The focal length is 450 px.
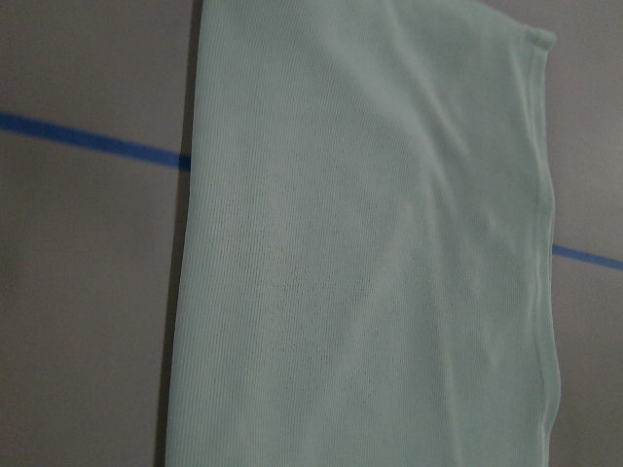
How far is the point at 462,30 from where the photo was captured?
0.40 meters

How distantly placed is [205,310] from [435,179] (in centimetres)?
21.2

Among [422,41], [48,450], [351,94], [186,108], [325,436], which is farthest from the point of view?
[422,41]

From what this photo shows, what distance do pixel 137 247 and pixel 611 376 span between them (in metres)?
0.48

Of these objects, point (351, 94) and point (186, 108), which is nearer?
point (186, 108)

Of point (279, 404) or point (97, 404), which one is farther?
point (279, 404)

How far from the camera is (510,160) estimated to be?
41.1 cm

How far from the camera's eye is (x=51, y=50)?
0.810 feet

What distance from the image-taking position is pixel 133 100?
263 millimetres

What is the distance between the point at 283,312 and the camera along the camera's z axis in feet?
0.95

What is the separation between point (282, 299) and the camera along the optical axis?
29.0cm

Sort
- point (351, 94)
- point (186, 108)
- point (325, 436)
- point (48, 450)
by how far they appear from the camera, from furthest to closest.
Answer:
1. point (351, 94)
2. point (325, 436)
3. point (186, 108)
4. point (48, 450)

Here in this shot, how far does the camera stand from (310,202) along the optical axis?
0.31 meters

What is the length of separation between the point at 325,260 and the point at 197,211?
9.3 centimetres

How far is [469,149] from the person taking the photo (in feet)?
1.28

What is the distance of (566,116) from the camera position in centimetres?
47.0

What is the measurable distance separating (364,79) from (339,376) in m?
0.22

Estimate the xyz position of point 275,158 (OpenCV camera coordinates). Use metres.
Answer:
(-0.024, -0.051, 0.296)

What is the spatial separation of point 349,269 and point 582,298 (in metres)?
0.28

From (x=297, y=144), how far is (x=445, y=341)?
0.635ft

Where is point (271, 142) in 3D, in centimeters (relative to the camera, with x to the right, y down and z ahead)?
(-2.7, -6.1, 29.5)

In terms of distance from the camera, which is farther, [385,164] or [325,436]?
[385,164]

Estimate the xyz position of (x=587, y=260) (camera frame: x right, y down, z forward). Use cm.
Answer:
(28.3, 2.5, 46.5)
